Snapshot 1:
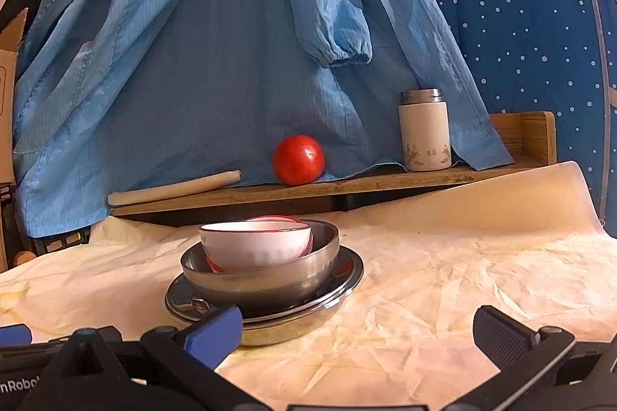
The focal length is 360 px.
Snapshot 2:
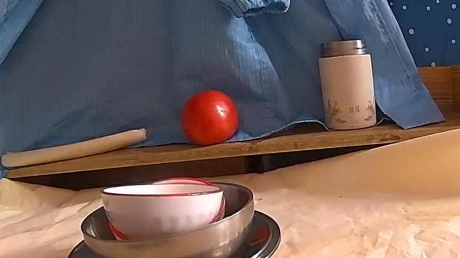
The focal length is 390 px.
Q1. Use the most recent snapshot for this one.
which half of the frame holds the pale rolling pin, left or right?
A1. left

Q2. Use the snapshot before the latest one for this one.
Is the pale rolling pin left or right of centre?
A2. left

